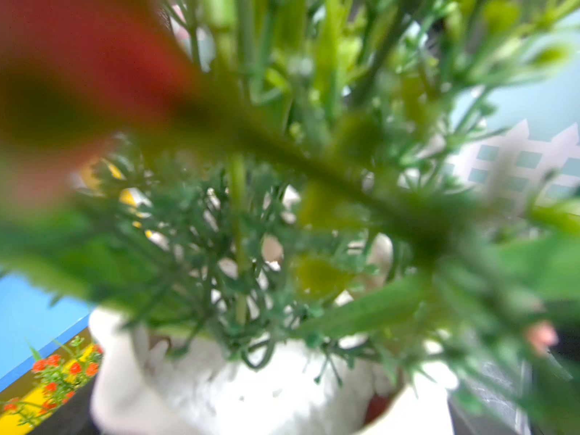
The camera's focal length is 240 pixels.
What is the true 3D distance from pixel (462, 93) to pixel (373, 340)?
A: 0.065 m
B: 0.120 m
A: 0.065 m
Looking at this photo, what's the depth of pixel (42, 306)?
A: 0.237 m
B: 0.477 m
A: 0.237 m
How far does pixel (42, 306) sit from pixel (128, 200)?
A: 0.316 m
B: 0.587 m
A: 0.316 m
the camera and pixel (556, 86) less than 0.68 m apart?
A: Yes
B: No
A: Yes
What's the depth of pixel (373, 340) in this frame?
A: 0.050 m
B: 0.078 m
B: 0.078 m
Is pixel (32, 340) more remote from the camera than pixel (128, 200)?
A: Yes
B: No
A: Yes
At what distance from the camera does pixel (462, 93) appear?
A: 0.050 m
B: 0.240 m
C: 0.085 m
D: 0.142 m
A: 0.050 m
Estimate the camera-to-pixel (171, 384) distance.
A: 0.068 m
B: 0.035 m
A: 0.068 m
